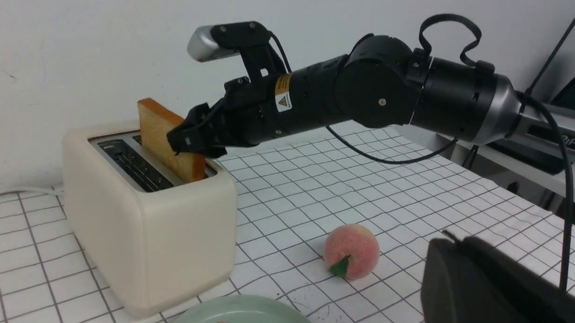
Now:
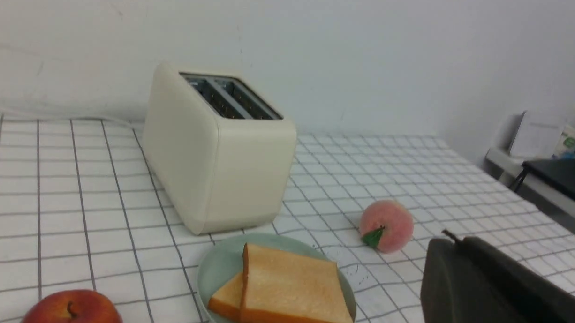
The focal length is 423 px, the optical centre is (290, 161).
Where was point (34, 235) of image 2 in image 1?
out of view
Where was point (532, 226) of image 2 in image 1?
[494, 205]
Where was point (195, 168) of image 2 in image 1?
[125, 252]
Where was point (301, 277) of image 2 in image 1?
out of view
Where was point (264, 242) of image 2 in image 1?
[222, 308]
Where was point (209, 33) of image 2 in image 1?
[121, 74]
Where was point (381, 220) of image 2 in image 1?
[345, 250]
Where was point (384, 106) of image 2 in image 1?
hidden
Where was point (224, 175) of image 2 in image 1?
[160, 252]
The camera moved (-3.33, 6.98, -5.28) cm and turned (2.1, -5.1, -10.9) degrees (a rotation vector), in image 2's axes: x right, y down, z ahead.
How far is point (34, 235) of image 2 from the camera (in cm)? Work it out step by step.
Same point in image 1: out of view, so can't triangulate
Depth ≈ 48.0 cm
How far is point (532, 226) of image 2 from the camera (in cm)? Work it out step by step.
Same point in image 1: (494, 205)
Lens distortion: small
With the camera's turn undone = (494, 205) rotated by (-2.1, 5.1, 10.9) degrees = (529, 267)
Parallax in y = 267 - 226 = 41 px
Pixels from centre = 267 - 161 = 106 px
Depth = (focal length * move down - pixels from centre * move ahead) / parallax = (423 * 6.98 - 106 * (-5.28)) / 41 = (2952.54 - (-559.68)) / 41 = 3512.22 / 41 = 85.7 cm
